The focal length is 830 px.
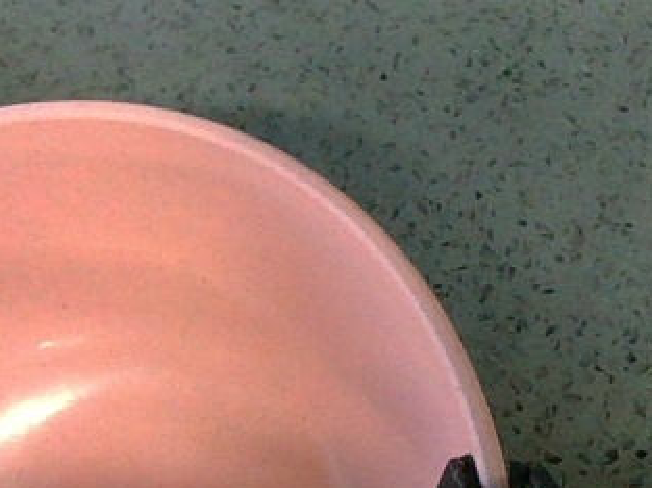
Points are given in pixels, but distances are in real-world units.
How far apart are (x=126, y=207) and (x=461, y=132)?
86 mm

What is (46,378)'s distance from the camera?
0.493 feet

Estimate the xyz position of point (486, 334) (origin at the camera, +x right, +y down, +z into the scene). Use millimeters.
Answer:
(33, 19, 167)

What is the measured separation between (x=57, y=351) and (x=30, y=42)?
0.109m

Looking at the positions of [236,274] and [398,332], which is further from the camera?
[236,274]

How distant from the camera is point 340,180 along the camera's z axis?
19.0 cm

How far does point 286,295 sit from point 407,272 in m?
0.035

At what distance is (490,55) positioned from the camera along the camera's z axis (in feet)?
0.640

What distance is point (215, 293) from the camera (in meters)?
0.139

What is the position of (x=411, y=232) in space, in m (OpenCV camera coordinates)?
(0.019, -0.002, 0.180)

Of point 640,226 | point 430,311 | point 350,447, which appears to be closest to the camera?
point 430,311

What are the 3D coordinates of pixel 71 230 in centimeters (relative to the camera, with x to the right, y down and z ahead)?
(-4.0, -0.2, 13.6)

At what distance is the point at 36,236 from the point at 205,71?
0.280ft

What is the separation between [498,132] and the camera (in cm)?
18.6

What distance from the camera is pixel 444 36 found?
0.656ft

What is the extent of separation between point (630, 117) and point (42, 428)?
0.446 feet

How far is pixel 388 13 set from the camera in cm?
20.6

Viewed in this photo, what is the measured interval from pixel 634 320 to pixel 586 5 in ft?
0.260

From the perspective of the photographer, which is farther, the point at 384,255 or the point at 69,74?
the point at 69,74

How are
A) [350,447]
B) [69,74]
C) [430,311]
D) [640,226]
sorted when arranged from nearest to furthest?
[430,311] → [350,447] → [640,226] → [69,74]

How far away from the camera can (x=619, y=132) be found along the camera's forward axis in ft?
0.589

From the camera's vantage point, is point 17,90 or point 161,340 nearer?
point 161,340

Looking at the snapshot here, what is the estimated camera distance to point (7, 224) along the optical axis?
13.4 cm
